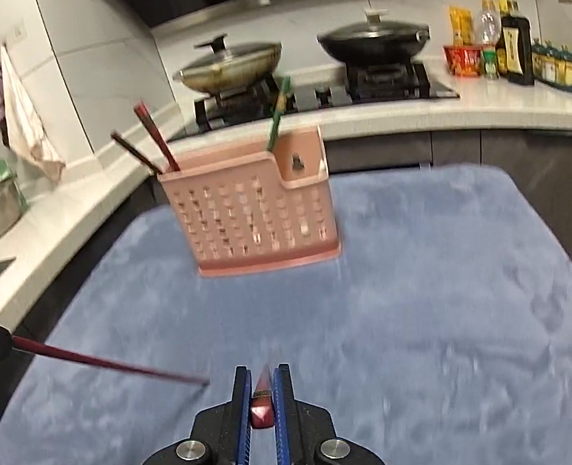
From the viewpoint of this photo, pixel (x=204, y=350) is 14.1in away.
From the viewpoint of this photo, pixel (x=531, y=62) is 32.7in away.
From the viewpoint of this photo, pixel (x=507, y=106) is 27.2in away.
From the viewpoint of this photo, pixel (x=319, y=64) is 48.5in away.
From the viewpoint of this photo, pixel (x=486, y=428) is 8.7in away.
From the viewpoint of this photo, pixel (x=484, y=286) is 13.6in away.
